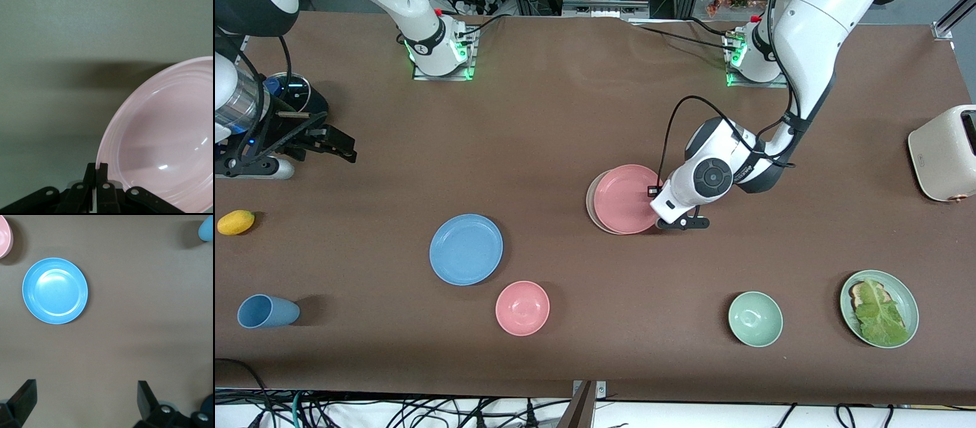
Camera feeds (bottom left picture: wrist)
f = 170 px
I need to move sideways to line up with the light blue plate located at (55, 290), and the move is 12cm to the left.
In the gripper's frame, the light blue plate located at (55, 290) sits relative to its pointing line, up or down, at 12cm up.
